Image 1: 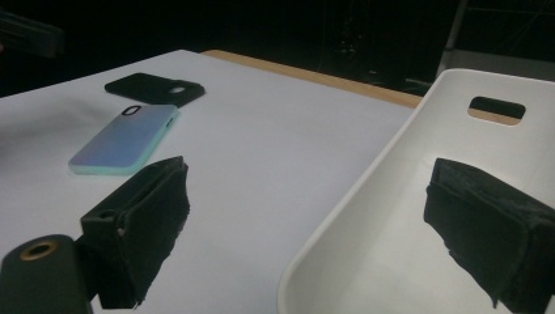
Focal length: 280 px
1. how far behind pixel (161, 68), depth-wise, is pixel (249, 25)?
95.5 centimetres
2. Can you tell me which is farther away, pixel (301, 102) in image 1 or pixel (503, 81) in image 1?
pixel (301, 102) in image 1
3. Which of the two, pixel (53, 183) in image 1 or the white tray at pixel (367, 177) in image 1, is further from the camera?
pixel (53, 183) in image 1
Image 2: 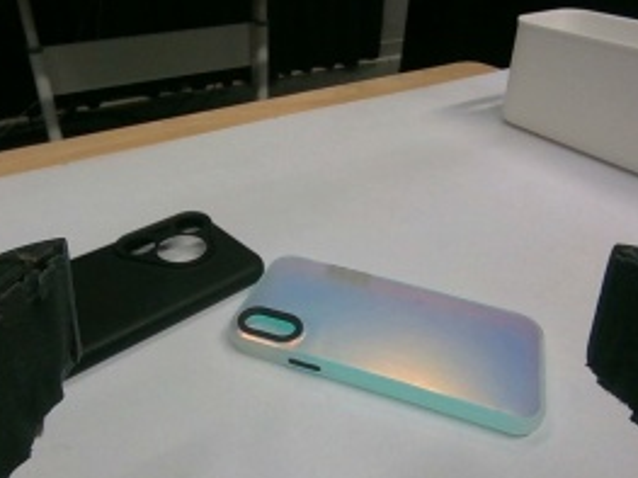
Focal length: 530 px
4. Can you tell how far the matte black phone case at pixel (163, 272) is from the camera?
28.1 centimetres
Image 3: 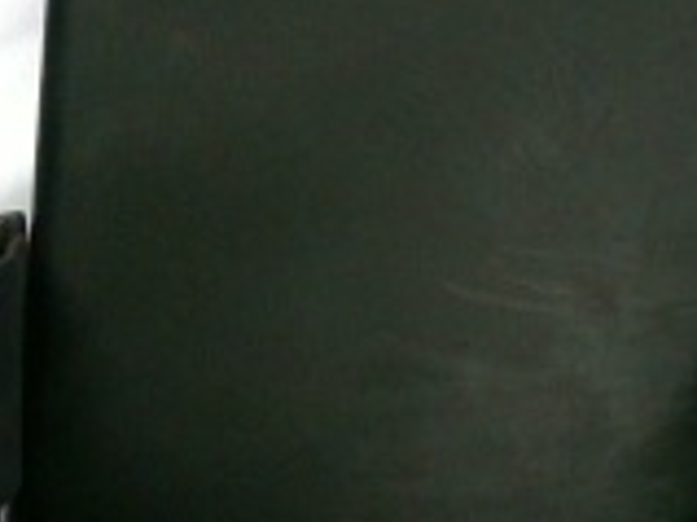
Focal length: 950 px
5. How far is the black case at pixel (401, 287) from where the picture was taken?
8.1 centimetres
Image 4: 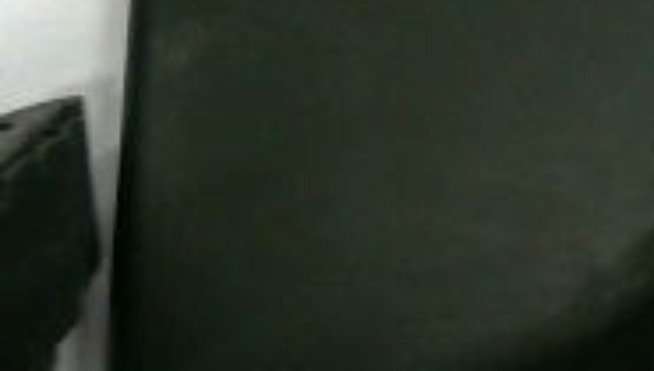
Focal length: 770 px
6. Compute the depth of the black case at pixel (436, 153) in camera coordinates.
8.5 centimetres
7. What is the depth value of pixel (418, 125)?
8.5 centimetres
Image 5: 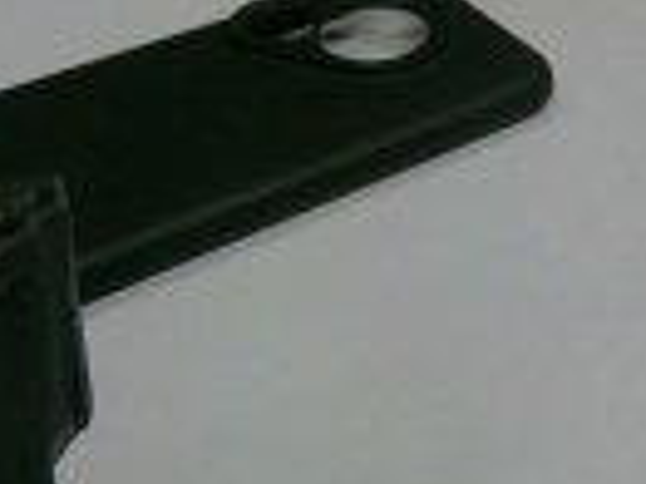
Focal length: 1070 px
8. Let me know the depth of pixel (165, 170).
24.7 centimetres
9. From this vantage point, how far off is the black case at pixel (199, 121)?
26.0 centimetres
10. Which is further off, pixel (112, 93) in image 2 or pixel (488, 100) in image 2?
pixel (112, 93) in image 2
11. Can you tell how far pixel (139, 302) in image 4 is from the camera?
8.5 centimetres
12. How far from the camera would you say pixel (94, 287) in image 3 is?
8.3 centimetres
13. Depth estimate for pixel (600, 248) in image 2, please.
34.9 centimetres
